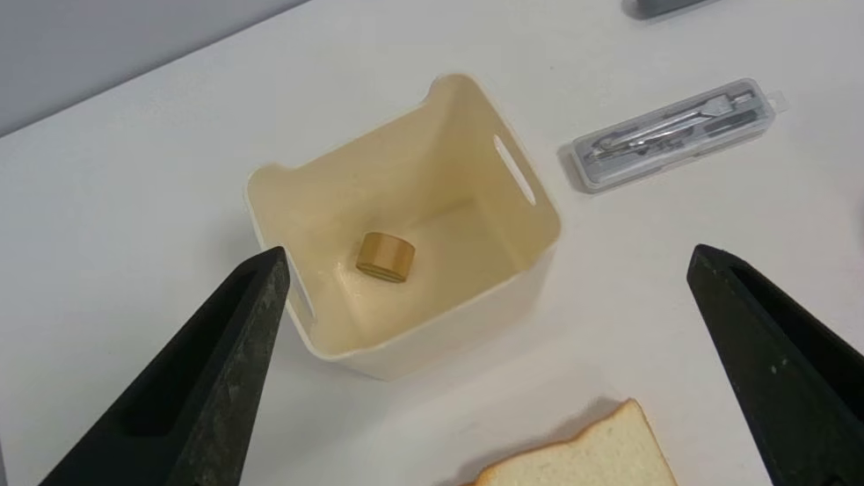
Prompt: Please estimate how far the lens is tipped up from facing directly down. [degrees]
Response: 22°

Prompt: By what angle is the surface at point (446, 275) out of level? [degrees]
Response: 2°

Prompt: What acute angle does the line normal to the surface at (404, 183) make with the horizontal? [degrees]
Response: 2°

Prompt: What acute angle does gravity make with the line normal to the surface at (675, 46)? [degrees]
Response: 0°

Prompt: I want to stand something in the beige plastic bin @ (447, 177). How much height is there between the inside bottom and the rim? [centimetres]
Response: 11.6 centimetres

